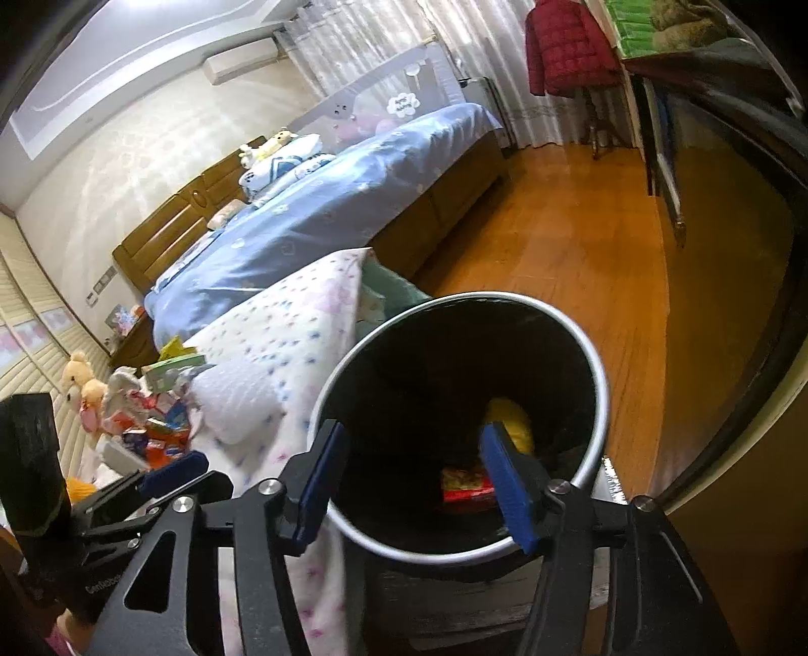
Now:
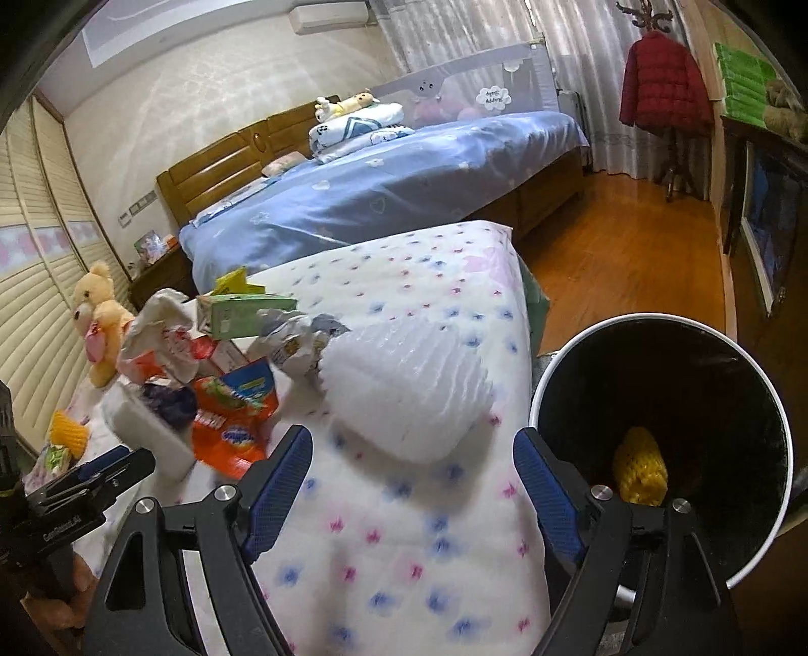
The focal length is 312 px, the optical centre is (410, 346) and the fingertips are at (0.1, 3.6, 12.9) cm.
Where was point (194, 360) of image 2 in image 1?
[145, 410]
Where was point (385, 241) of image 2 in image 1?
[267, 291]
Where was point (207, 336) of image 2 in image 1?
[153, 393]
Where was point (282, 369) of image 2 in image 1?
[190, 404]
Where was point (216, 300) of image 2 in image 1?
[153, 367]
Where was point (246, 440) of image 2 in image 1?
[179, 453]
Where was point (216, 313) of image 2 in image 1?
[153, 376]
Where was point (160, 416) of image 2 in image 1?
[135, 452]
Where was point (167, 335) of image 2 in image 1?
[126, 397]
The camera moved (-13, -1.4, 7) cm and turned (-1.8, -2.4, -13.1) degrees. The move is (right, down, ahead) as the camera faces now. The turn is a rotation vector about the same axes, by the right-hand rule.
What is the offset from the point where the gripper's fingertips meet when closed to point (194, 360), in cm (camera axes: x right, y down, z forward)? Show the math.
In image 1: (145, 410)
Lens distortion: too large to triangulate
Estimated depth: about 18.1 cm
Right of the camera: about -15.2 cm
Down from the camera: about 1.0 cm
From the fingertips = (right, down, depth) - fingertips = (-15.2, 1.0, 18.1) - (0.1, 3.6, 12.9) = (-15.3, -2.6, 5.2) cm
Would the fingertips close on that exact spot? no
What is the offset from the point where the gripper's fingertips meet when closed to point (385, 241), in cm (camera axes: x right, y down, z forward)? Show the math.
In image 1: (267, 291)
Lens distortion: too large to triangulate
Estimated depth: about 32.9 cm
Right of the camera: about -2.8 cm
Down from the camera: about -11.5 cm
From the fingertips = (right, down, depth) - fingertips = (-2.8, -11.5, 32.9) - (0.1, 3.6, 12.9) = (-2.9, -15.1, 20.0) cm
Would the fingertips close on that exact spot? no
